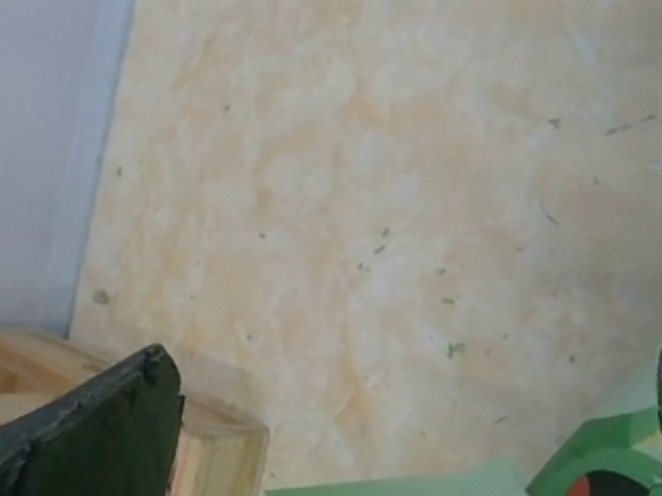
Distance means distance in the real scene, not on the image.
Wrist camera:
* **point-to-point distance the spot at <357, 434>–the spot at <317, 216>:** 12.5 cm
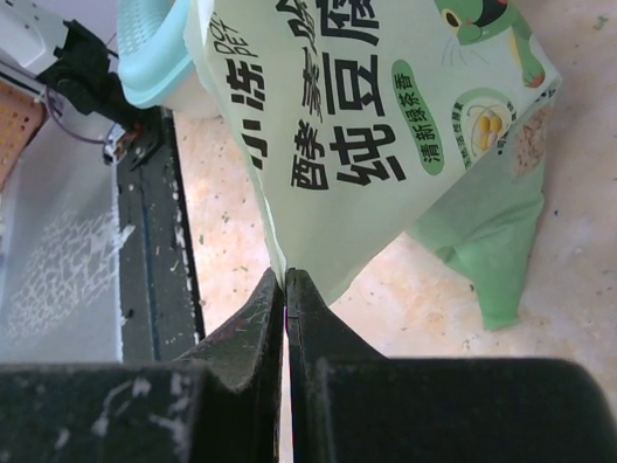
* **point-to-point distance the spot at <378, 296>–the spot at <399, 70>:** 19.2 cm
